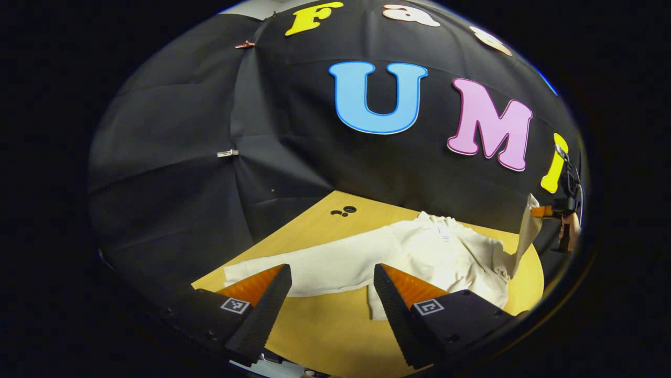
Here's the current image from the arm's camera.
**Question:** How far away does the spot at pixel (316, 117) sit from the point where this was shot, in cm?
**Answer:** ~61.9 cm

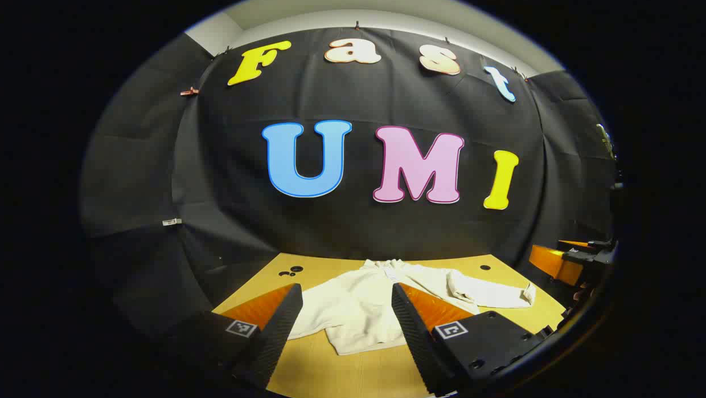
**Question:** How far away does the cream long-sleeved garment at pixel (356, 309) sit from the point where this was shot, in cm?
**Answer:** ~42.9 cm

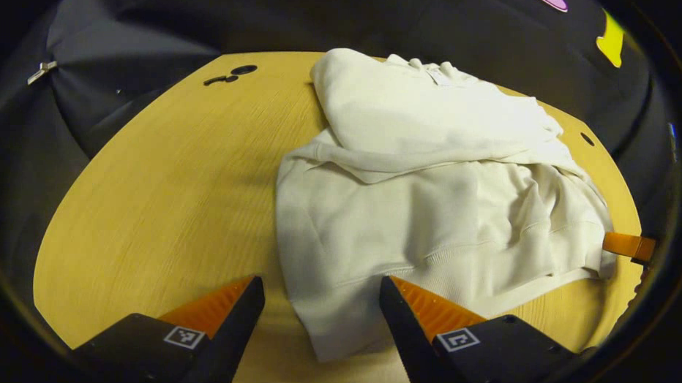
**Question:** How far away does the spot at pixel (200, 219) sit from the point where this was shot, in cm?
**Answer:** ~17.5 cm

